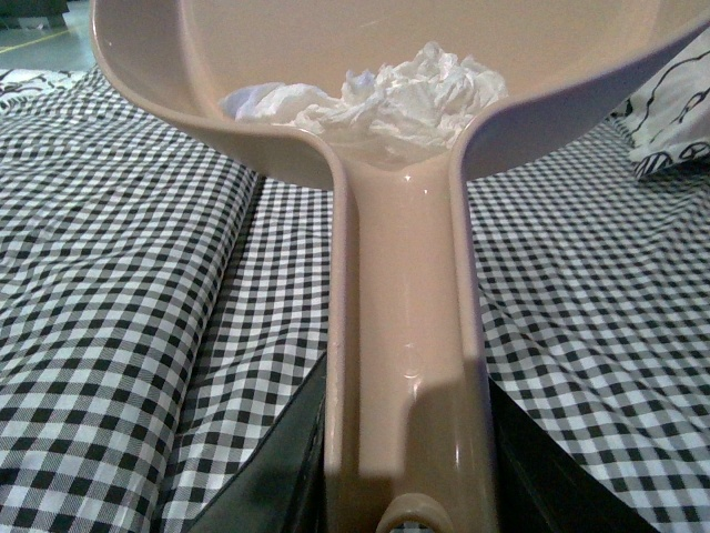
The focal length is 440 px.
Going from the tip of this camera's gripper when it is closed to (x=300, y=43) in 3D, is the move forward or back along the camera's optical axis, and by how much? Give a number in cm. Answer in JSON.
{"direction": "forward", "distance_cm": 9.0}

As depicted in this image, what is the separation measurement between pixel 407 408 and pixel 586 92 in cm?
7.6

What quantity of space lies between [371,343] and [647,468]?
350 millimetres

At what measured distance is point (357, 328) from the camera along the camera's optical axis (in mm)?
87

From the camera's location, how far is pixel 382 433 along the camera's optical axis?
0.08 metres

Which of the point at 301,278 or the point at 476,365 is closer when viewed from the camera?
the point at 476,365

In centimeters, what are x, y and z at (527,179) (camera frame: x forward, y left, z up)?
(76.4, -30.0, 16.1)

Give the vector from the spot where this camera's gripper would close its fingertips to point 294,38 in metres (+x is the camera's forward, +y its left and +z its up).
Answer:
(0.091, 0.035, 0.124)

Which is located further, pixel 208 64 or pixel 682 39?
pixel 208 64

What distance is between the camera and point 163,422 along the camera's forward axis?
13.06 inches

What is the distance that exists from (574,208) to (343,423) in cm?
70.3

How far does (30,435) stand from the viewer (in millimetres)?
278

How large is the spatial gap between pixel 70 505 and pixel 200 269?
0.24 meters

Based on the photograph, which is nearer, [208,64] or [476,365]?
[476,365]

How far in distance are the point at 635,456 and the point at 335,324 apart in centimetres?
36.0

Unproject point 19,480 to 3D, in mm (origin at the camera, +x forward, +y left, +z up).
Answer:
(262, 200, -124)

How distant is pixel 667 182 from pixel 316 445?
0.87m

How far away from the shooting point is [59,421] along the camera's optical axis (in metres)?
0.29

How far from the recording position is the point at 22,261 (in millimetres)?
434

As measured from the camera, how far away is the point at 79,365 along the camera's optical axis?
319 mm

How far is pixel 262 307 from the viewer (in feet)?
1.64

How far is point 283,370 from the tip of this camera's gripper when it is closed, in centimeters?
32.5

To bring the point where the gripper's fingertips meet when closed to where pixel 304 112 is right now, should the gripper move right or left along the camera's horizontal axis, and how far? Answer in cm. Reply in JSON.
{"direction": "left", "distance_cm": 2.7}

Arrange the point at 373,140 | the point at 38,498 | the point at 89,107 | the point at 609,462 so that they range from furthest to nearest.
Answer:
the point at 89,107 > the point at 609,462 > the point at 38,498 > the point at 373,140

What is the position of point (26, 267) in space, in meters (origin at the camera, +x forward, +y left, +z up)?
(0.428, 0.321, 0.006)

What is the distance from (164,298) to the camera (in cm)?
39.8

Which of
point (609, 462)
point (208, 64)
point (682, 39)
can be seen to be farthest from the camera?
point (609, 462)
